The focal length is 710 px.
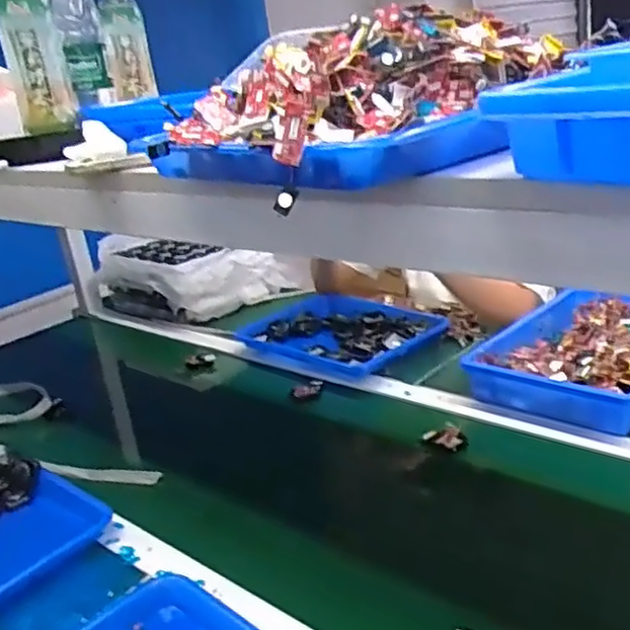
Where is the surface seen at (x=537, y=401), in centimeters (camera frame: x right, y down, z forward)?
(28.3, 11.0, 88.1)

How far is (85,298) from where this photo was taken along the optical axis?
4.989ft

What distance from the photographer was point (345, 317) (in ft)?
4.091

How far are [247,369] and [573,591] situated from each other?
0.781 m

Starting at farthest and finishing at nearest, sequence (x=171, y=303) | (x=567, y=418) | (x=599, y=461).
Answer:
(x=171, y=303) → (x=599, y=461) → (x=567, y=418)

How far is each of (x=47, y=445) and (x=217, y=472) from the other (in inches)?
18.52

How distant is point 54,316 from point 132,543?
1.499 metres

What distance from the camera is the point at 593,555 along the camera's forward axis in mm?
726

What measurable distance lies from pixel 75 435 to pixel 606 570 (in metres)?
0.863

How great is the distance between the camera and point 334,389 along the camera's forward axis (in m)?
1.062

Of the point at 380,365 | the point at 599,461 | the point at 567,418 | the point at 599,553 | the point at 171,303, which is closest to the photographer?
the point at 599,553

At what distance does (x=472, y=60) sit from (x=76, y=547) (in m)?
0.648

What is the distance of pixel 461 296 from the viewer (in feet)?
3.938

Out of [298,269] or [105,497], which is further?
[298,269]

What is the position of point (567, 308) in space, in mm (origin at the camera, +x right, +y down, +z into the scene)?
(414, -11, 1132)

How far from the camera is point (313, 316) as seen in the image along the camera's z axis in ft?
4.131

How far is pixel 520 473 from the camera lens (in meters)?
1.252

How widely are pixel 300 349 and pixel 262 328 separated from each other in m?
0.113

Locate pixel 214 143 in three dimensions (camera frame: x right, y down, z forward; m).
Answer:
(-0.056, -0.097, 0.402)

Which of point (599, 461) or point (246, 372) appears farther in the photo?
point (246, 372)

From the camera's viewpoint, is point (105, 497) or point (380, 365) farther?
point (380, 365)

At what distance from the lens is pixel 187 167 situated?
46.6 centimetres

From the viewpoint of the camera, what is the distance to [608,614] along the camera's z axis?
711 mm
